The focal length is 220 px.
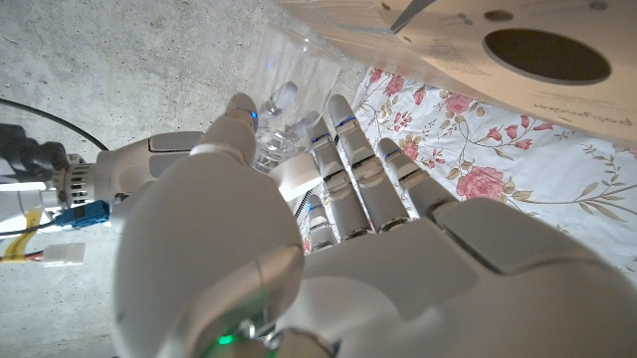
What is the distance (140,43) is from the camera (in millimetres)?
554

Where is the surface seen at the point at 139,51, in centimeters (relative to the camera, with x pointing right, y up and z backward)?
(-44.0, 31.1, -56.0)

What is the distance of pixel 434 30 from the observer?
14.3 cm

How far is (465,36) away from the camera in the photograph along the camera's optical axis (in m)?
0.13

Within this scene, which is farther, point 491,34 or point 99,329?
point 99,329

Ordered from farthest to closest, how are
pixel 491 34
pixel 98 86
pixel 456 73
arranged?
pixel 98 86, pixel 456 73, pixel 491 34

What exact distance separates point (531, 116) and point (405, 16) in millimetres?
433

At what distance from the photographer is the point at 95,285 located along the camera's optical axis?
83.1 centimetres

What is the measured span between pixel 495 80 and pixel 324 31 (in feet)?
1.91

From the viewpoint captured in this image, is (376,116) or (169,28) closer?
(169,28)

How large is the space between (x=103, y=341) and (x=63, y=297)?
0.32 metres

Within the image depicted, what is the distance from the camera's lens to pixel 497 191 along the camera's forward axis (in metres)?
0.45

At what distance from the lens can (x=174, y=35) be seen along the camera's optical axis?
575 millimetres

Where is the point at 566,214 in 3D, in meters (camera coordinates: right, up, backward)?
(0.422, -0.045, -0.370)

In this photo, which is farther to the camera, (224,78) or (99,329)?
(99,329)

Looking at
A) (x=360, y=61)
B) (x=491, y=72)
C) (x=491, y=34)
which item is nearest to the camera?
(x=491, y=34)

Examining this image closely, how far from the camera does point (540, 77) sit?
131 mm

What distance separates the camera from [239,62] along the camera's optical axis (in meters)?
0.67

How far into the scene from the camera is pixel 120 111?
0.60 m

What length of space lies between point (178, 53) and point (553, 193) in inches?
34.52

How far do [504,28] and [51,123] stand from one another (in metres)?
0.88

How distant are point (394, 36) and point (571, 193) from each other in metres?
0.38

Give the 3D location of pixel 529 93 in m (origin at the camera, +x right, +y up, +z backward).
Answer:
(0.153, 0.059, -0.157)
